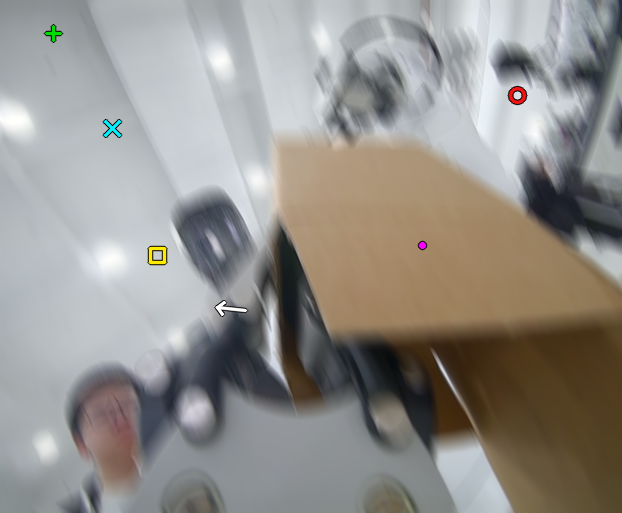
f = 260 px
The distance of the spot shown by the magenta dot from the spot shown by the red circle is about 7.30 m.
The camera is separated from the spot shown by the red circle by 5.02 m.
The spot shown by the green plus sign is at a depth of 1.95 m.
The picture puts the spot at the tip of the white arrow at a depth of 0.09 m.
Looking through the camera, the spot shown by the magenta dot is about 0.09 m away.
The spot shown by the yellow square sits 3.20 m from the camera.
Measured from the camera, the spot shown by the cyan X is 2.48 m away.
